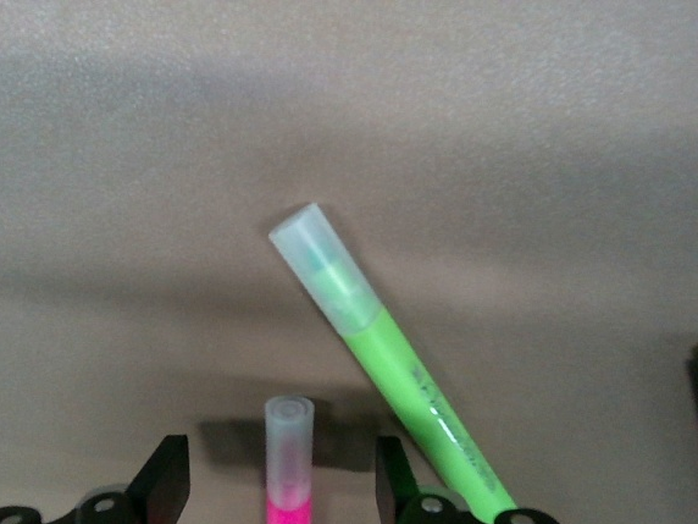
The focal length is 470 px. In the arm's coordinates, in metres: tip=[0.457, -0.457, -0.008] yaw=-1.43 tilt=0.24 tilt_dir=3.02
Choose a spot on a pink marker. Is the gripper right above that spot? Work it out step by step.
Pink marker: pixel (289, 519)
Where the gripper would land: (281, 477)
Offset right in the image ≈ 0.003 m
Offset up in the image ≈ -0.012 m
Image right, in the arm's axes = (cos(yaw), sin(yaw)) = (cos(-1.43), sin(-1.43)) = (0.140, -0.990)
Image up, in the arm's axes = (-sin(yaw), cos(yaw)) = (0.990, 0.140)
Move = offset right × image right + offset up × image up = 0.003 × (0.140, -0.990) + (-0.012) × (0.990, 0.140) = (-0.011, -0.005) m
Goal = tip + move = (0.457, -0.457) + (-0.011, -0.005) = (0.446, -0.462) m
Distance to move = √((-0.011)² + (-0.005)²) = 0.012 m
Lined up (within 0.02 m)? 0.012 < 0.02, so yes
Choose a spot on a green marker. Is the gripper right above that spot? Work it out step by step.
Green marker: pixel (405, 380)
Where the gripper would land: (281, 477)
Offset right in the image ≈ 0.040 m
Offset up in the image ≈ 0.041 m
Image right, in the arm's axes = (cos(yaw), sin(yaw)) = (cos(-1.43), sin(-1.43)) = (0.140, -0.990)
Image up, in the arm's axes = (-sin(yaw), cos(yaw)) = (0.990, 0.140)
Move = offset right × image right + offset up × image up = 0.040 × (0.140, -0.990) + 0.041 × (0.990, 0.140) = (0.046, -0.034) m
Goal = tip + move = (0.457, -0.457) + (0.046, -0.034) = (0.503, -0.491) m
Distance to move = √(0.046² + (-0.034)²) = 0.057 m
Lined up (within 0.02 m)? 0.057 ≥ 0.02, so no
